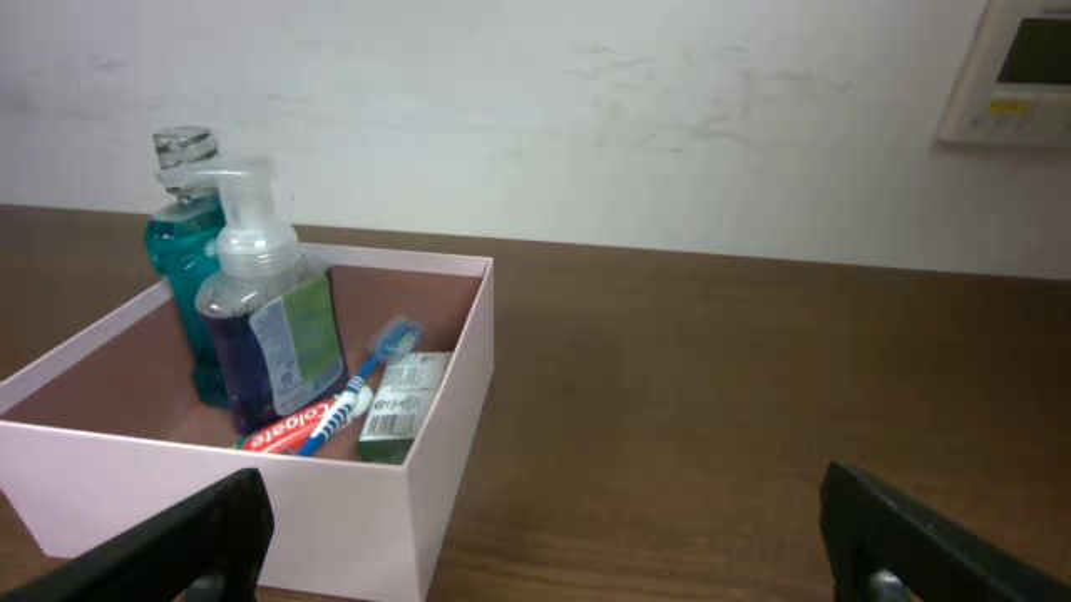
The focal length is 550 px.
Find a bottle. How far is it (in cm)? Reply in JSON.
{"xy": [265, 308], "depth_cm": 30.1}
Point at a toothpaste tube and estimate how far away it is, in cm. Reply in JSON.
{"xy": [280, 437], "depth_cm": 31.9}
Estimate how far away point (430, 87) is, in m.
0.57
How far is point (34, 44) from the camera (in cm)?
58.2
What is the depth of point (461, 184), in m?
0.61
